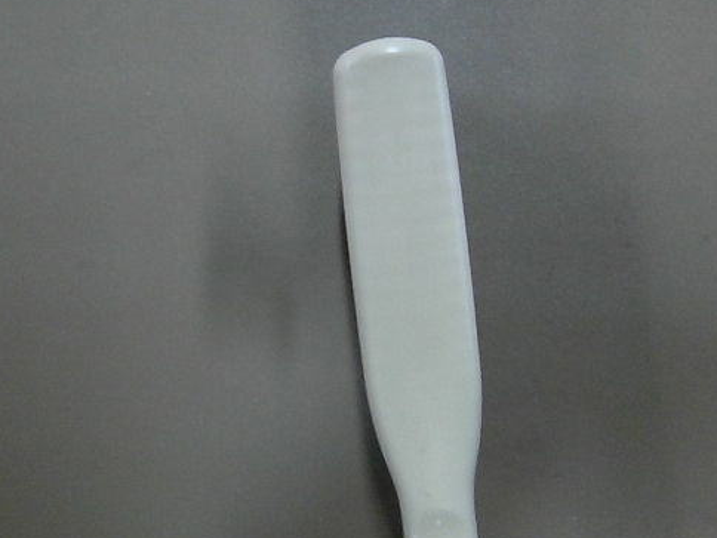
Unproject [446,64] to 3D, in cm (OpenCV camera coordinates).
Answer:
(3.7, -8.6, 28.4)

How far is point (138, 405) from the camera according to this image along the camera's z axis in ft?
0.96

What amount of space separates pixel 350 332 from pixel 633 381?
0.378 feet

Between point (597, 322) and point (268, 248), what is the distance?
13.8 cm

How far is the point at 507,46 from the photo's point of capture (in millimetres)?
282

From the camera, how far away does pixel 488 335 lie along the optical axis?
0.28 metres

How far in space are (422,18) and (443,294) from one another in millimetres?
126

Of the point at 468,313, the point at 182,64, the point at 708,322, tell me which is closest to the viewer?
the point at 468,313

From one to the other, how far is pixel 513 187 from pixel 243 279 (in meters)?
0.12

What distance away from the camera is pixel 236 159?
291mm

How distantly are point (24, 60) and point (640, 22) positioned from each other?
0.27m

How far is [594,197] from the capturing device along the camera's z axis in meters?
0.28

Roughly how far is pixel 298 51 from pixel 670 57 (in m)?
0.15

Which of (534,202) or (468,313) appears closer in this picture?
(468,313)

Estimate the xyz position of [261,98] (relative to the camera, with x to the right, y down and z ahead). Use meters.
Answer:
(-0.041, -0.073, 0.290)

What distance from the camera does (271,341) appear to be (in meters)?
0.29

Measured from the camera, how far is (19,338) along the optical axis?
29.8 centimetres

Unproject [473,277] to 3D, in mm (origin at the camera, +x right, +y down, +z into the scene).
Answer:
(47, 4, 281)

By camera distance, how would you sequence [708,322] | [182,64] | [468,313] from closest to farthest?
[468,313] → [708,322] → [182,64]

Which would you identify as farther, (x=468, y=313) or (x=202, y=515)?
(x=202, y=515)

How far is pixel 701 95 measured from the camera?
10.80 inches

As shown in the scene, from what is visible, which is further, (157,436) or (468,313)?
(157,436)

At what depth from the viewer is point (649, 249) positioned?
0.28m
